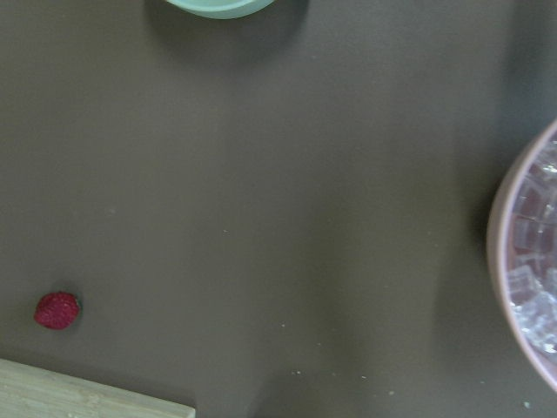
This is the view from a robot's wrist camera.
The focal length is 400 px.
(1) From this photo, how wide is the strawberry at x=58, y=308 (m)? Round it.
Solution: 0.03 metres, roughly.
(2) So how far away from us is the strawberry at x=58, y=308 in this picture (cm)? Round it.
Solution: It's about 33 centimetres away.
